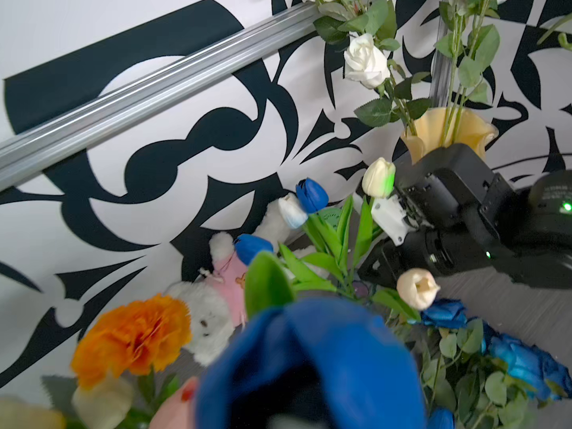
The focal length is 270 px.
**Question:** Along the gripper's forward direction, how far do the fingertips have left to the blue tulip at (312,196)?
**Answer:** Around 22.4 centimeters forward.

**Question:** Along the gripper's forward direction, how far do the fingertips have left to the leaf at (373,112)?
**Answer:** Around 30.8 centimeters forward.

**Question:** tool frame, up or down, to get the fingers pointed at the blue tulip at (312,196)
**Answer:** The gripper should go down.

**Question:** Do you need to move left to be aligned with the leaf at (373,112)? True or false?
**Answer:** False.

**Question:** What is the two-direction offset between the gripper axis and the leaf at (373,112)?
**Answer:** Shift 7.8 centimeters right and 2.7 centimeters up.

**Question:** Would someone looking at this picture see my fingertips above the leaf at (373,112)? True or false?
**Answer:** False.

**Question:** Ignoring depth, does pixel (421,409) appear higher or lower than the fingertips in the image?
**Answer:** In the image, pixel (421,409) appears lower than the fingertips.

